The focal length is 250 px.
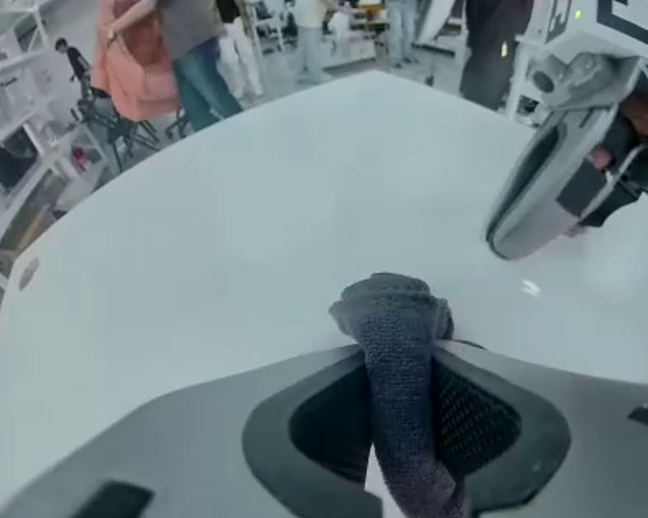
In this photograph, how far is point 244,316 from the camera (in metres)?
0.187

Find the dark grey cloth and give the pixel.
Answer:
(395, 319)

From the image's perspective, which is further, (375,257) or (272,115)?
(272,115)

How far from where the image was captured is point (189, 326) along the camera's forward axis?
0.629 feet

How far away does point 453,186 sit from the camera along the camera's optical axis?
0.687 ft

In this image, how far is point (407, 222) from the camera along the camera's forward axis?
199mm

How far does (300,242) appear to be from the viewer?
213mm

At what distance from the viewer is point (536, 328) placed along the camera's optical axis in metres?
0.121

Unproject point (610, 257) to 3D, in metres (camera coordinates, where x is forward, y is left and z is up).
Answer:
(0.121, -0.232, -0.010)

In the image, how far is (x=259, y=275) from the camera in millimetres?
204

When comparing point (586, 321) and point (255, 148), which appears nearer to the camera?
point (586, 321)

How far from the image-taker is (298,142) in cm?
30.5

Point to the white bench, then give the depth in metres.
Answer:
(252, 211), 0.248 metres

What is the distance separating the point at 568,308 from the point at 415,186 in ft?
0.552

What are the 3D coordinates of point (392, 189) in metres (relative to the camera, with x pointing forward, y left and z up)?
(0.225, -0.064, 0.066)

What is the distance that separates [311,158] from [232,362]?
22.1 cm

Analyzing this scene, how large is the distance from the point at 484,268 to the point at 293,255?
0.149m

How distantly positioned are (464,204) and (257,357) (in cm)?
20.6

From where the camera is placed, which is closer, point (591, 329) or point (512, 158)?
point (591, 329)
